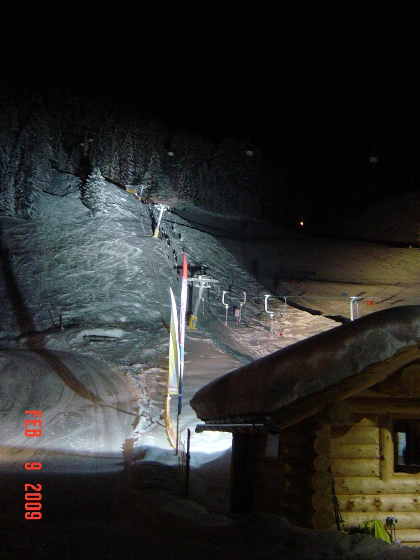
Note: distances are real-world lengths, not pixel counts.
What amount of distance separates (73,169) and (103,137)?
5070 mm

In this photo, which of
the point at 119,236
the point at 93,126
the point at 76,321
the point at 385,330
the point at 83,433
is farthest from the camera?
the point at 93,126

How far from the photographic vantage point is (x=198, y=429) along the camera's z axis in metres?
7.96

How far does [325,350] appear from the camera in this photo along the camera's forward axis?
16.7ft

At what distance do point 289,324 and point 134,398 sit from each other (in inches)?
502

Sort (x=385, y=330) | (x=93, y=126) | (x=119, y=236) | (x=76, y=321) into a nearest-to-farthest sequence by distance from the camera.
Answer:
(x=385, y=330) < (x=76, y=321) < (x=119, y=236) < (x=93, y=126)

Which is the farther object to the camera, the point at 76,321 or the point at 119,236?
the point at 119,236

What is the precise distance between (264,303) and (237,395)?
79.6 ft

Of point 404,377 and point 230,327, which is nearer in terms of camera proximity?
point 404,377

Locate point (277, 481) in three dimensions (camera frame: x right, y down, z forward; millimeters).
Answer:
(849, 2538, 5709)

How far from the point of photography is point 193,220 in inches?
1905

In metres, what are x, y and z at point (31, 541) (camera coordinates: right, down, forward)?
(-1.88, 2.75, 4.79)

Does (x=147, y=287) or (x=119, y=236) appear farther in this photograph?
(x=119, y=236)

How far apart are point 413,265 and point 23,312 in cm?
2425

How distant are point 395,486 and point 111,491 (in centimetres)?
457

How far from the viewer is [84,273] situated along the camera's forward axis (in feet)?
91.0

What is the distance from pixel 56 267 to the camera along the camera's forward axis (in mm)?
28157

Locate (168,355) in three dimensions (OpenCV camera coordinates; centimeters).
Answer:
(-195, 351, 2110)

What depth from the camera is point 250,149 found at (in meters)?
54.9

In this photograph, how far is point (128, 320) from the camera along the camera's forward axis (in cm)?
2366

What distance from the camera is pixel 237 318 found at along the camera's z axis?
1090 inches

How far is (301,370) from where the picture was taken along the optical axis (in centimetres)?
506

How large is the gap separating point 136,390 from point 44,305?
9.76 m
